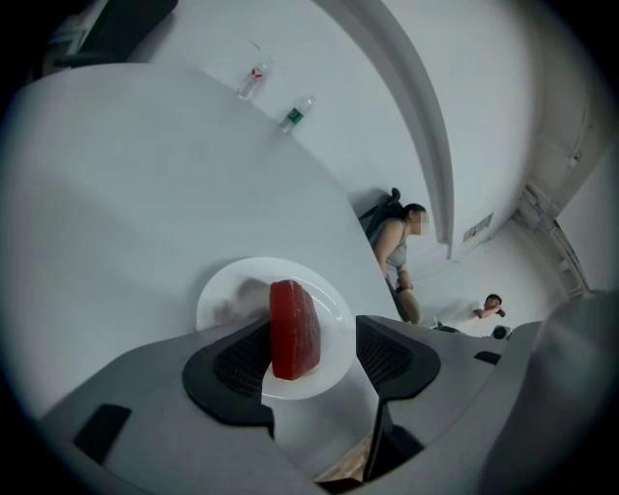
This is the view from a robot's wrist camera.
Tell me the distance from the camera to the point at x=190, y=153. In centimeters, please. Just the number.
13.3
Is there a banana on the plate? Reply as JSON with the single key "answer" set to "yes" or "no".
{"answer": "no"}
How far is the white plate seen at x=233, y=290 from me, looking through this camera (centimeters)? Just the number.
10.0
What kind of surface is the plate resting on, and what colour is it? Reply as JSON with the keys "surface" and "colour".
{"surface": "table", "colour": "white"}
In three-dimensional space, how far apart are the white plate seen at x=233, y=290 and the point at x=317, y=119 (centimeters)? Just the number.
86.6
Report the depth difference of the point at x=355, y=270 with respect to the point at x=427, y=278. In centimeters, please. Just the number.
-193.3
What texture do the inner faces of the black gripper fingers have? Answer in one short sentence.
They have a ribbed texture made of fine parallel ridges.
